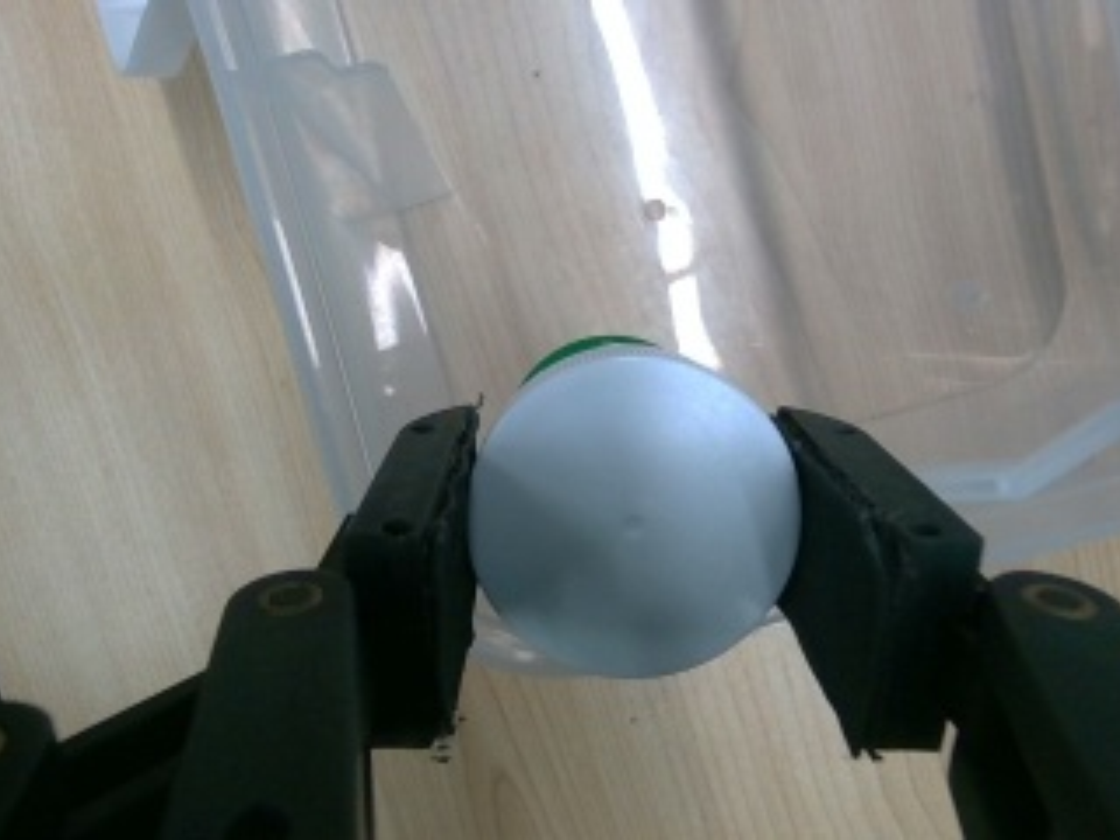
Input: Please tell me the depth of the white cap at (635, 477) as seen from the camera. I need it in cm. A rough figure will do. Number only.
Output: 8
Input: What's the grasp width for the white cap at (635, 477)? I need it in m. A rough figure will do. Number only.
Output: 0.04
